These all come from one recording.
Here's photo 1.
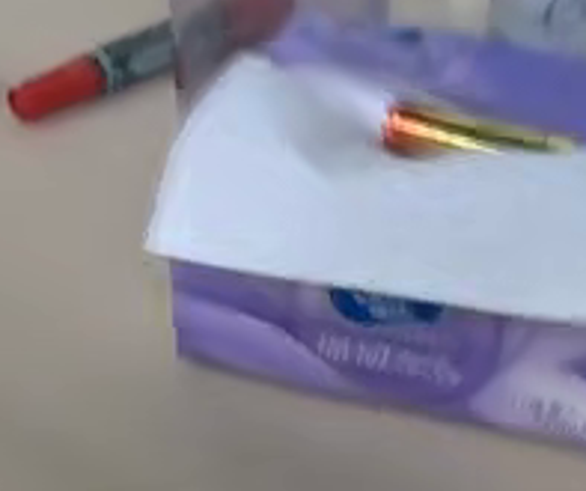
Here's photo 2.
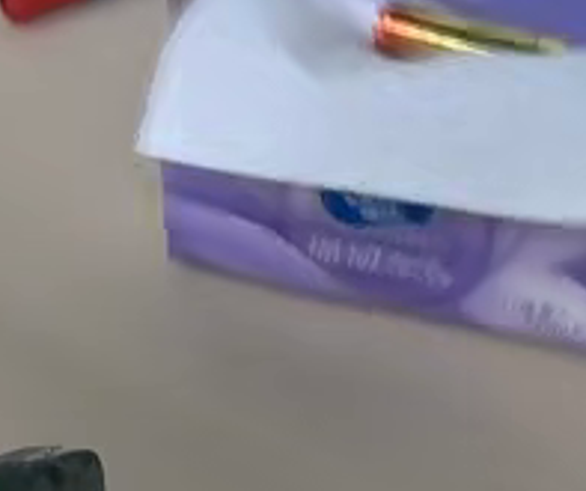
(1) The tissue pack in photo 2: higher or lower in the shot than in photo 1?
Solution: higher
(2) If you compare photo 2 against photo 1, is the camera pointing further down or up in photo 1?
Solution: up
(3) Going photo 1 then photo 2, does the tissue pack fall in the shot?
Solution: no
